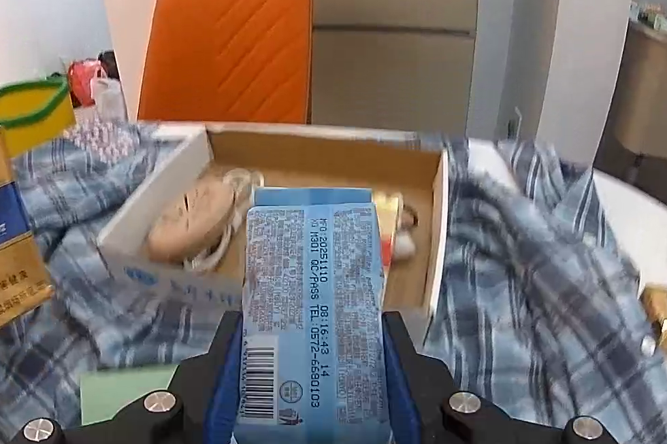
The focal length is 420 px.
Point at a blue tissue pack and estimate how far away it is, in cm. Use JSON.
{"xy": [316, 321], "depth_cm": 10.8}
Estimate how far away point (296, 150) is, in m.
0.397
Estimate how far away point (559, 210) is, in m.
0.333
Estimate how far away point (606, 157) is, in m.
1.478
